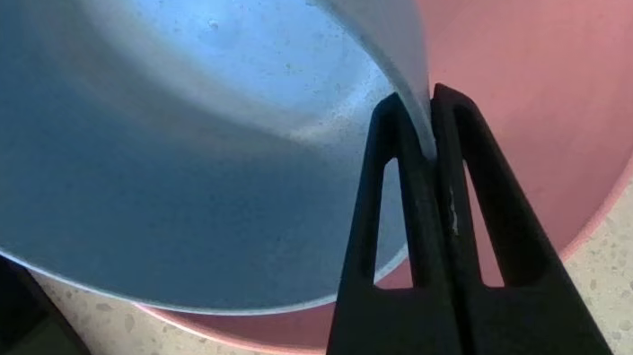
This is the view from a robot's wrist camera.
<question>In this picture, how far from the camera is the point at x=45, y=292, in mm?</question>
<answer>199</answer>
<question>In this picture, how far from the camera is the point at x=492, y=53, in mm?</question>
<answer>185</answer>
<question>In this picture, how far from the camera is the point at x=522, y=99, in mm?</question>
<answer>183</answer>
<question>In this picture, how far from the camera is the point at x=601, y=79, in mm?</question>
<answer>170</answer>
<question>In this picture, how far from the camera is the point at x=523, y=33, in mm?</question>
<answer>183</answer>
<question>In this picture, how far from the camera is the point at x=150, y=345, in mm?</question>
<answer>198</answer>
